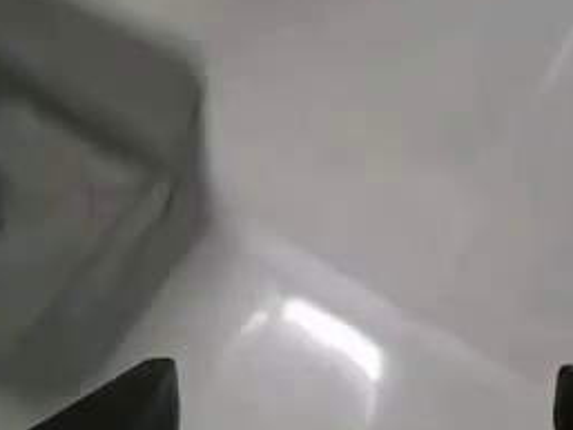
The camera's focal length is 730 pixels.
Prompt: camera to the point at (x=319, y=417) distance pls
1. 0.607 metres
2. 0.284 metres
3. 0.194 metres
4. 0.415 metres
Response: 2.

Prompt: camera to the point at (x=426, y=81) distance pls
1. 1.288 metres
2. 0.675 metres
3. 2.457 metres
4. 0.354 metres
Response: 4.

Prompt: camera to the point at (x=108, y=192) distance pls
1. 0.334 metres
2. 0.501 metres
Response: 1.

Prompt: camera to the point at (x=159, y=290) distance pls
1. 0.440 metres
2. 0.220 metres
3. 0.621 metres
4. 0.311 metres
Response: 4.

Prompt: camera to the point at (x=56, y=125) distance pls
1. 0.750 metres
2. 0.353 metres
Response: 2.

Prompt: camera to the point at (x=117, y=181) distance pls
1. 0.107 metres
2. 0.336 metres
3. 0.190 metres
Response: 2.

